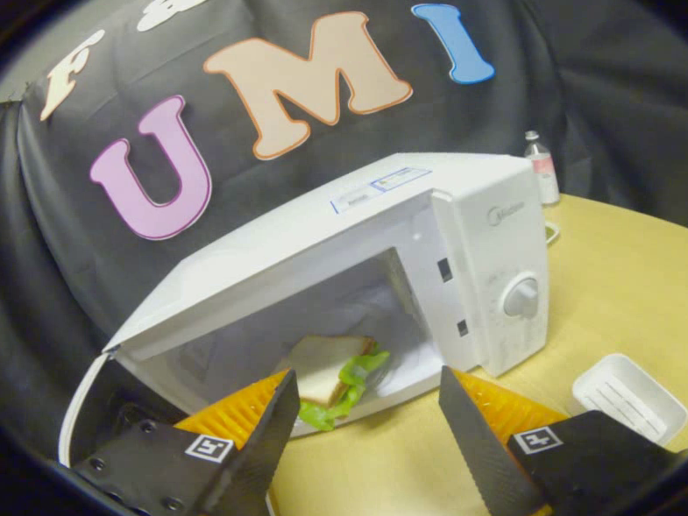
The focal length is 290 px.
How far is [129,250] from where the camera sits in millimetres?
512

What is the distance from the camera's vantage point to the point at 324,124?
0.494m

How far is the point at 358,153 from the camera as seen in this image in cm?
52.9

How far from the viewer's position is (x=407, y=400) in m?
0.291

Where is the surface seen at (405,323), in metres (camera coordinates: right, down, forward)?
(0.081, 0.100, 0.359)

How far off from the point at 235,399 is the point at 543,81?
3.335ft

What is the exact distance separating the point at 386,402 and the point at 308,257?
21.7cm

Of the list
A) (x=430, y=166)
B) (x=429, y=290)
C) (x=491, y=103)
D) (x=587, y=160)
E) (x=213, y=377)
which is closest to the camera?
(x=429, y=290)

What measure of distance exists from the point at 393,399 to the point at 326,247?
219 mm

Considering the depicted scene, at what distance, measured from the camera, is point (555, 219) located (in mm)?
458

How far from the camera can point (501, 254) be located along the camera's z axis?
183mm

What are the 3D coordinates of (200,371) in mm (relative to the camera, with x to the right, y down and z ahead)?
(-192, 167, 306)

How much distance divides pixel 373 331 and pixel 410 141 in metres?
0.439

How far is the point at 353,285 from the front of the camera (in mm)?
497

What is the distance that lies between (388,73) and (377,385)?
0.633 m

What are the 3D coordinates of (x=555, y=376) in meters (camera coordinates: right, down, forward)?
(0.230, 0.150, 0.216)

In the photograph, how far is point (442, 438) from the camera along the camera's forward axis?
22.3cm

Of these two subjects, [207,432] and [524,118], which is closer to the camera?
[207,432]

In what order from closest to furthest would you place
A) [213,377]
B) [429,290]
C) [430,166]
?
[429,290] → [430,166] → [213,377]

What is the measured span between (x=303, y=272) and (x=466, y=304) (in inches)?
5.53

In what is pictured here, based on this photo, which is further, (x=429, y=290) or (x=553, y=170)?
(x=553, y=170)

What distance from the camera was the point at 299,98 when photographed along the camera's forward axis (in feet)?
1.507

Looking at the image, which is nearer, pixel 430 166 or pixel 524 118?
pixel 430 166
